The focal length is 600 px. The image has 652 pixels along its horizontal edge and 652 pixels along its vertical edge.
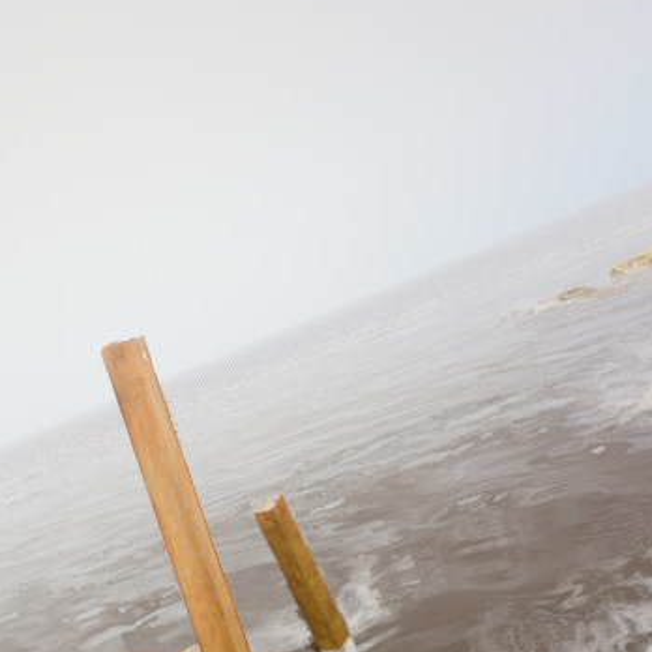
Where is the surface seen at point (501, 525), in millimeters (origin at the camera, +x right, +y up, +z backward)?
(3565, -4242, -13464)

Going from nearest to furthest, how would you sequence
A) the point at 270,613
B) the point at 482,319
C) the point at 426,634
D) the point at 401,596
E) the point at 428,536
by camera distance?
the point at 426,634 < the point at 401,596 < the point at 270,613 < the point at 428,536 < the point at 482,319

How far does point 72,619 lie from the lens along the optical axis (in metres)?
17.0

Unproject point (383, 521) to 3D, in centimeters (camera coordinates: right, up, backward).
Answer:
(134, -509, -1598)

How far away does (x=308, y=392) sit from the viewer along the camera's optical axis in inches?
1922

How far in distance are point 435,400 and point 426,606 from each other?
1714cm

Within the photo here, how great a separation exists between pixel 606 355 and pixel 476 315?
3199 centimetres

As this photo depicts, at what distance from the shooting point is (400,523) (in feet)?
50.8

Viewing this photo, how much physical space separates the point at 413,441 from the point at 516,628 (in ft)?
42.1

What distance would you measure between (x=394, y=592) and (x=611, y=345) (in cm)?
1740

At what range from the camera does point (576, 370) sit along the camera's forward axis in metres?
24.1

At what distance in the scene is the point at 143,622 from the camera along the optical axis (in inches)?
588

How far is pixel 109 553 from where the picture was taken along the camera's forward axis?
22.7 meters

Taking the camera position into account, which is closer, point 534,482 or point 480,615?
point 480,615

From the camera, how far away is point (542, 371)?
25.8 metres

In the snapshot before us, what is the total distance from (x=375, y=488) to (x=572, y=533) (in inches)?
296

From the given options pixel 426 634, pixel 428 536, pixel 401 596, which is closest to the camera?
pixel 426 634

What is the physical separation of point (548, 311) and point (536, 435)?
65.4 ft

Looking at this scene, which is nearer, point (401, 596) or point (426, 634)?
point (426, 634)

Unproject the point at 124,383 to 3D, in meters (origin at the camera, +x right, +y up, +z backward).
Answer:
(-1.72, -0.50, -4.88)

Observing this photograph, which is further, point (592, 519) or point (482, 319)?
point (482, 319)

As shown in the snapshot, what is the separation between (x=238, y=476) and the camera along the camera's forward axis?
27.6 metres

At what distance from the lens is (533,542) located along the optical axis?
12294mm
